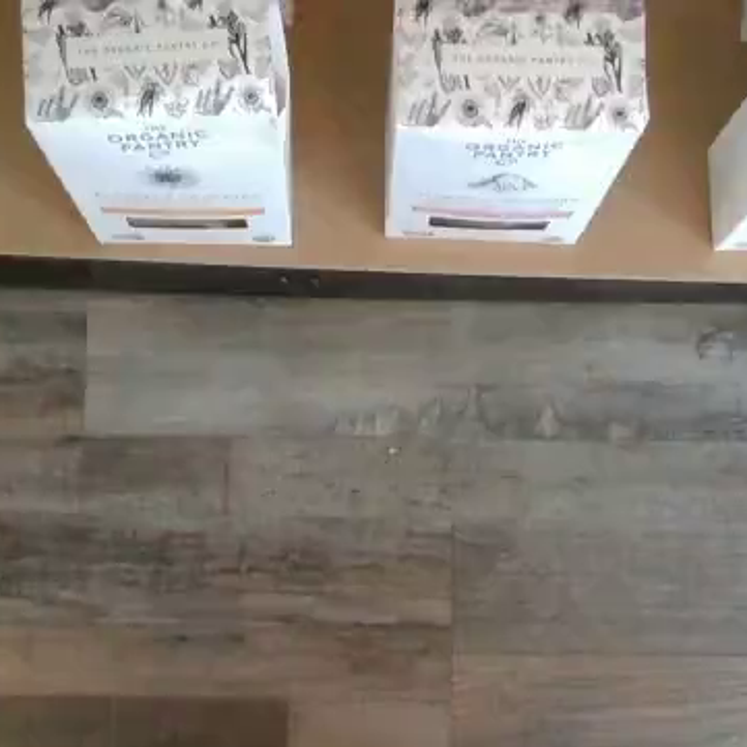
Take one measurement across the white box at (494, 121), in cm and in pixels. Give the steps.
Actual size ≈ 12.3 cm
Edge pixels: (390, 121), (646, 121)
Size in the image = 646 − 390 = 256 px
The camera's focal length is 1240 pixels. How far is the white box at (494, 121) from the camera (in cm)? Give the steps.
Depth = focal length × actual size ÷ size in the image = 1240 × 12.3 ÷ 256 = 59.6 cm
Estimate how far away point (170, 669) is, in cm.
81.8
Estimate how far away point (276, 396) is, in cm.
83.8
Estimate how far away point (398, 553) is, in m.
0.83
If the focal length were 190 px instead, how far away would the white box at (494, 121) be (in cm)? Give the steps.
Depth = focal length × actual size ÷ size in the image = 190 × 12.3 ÷ 256 = 9.1 cm
